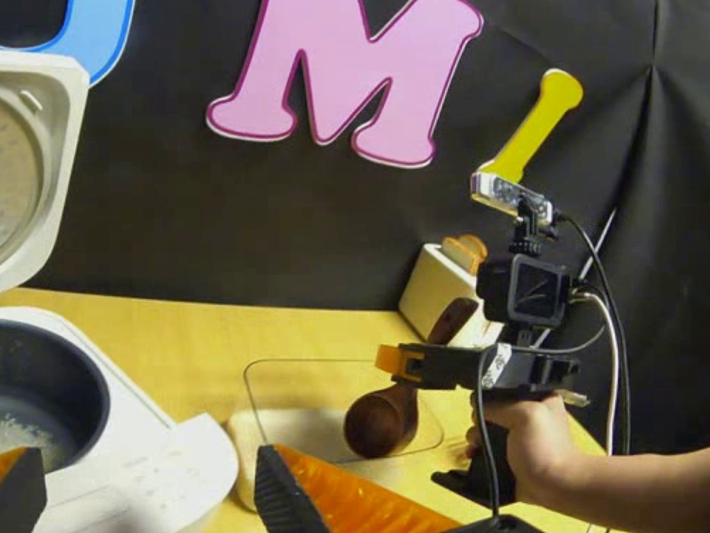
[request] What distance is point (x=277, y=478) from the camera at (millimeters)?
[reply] 125
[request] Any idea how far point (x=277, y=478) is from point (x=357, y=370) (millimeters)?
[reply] 420
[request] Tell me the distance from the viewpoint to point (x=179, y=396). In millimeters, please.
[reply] 503
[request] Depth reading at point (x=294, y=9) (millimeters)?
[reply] 451
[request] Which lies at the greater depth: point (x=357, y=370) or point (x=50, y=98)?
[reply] point (x=357, y=370)
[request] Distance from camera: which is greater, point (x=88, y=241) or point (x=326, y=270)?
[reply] point (x=326, y=270)
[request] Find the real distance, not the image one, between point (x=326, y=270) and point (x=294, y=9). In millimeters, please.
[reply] 458
